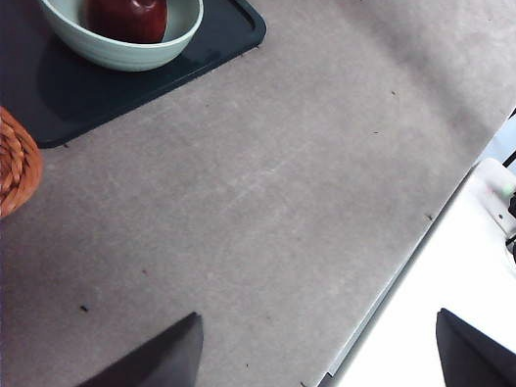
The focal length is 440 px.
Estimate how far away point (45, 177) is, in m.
0.310
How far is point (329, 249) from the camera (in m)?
0.390
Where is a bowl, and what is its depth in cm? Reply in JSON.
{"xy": [117, 39], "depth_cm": 34.8}
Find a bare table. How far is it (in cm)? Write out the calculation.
Location: (294, 176)
Opposite edges: (134, 110), (383, 287)
Size in the image = sqrt((383 - 134)**2 + (287 - 110)**2) = 305 px
Actual size ~ 25.9 cm
Depth = focal length * actual size / size in the image = 440 * 25.9 / 305 = 37.4 cm
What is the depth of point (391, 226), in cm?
43.4
